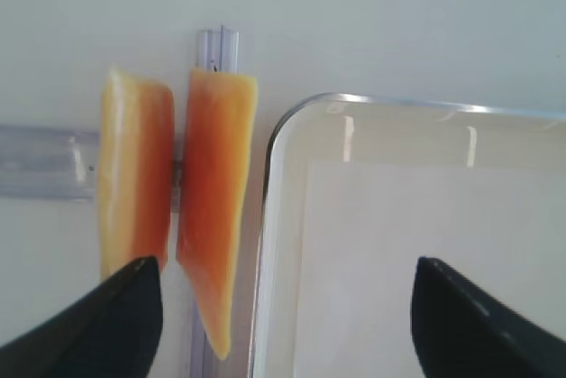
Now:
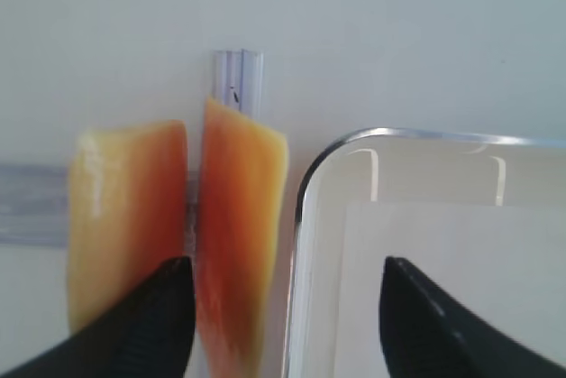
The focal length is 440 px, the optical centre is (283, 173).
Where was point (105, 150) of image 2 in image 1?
[126, 83]
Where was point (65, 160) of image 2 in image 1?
[68, 121]
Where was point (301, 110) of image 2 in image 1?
[271, 81]
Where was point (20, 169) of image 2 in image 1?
[28, 129]
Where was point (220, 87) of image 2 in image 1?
[202, 61]
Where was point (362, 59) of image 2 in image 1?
[321, 39]
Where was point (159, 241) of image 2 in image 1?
[157, 173]
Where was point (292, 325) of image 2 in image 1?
[264, 265]
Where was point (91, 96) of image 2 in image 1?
[92, 66]
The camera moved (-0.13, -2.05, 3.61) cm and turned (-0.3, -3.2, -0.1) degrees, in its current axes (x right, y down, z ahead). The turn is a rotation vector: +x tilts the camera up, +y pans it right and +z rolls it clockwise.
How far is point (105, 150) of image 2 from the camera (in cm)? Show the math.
In image 1: (126, 83)
Lens distortion: small
With the camera's turn undone = (126, 83) rotated by (0.3, 3.2, 0.1) degrees = (153, 82)
Parallax in y = 82 - 150 = -68 px
Pixels from centre = 82 - 173 = -91 px
Depth = (focal length · move down - pixels from centre · move ahead) / parallax = (440 · (-2.05) - (-91) · 3.61) / (-68) = (-902 - (-328.51)) / (-68) = -573.49 / (-68) = 8.4 cm
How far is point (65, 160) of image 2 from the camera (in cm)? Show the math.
In image 1: (68, 121)
Lens distortion: small
With the camera's turn undone = (68, 121) rotated by (0.3, 3.2, 0.1) degrees = (98, 120)
Parallax in y = 120 - 160 = -40 px
Pixels from centre = 120 - 173 = -53 px
Depth = (focal length · move down - pixels from centre · move ahead) / parallax = (440 · (-2.05) - (-53) · 3.61) / (-40) = (-902 - (-191.33)) / (-40) = -710.67 / (-40) = 17.8 cm
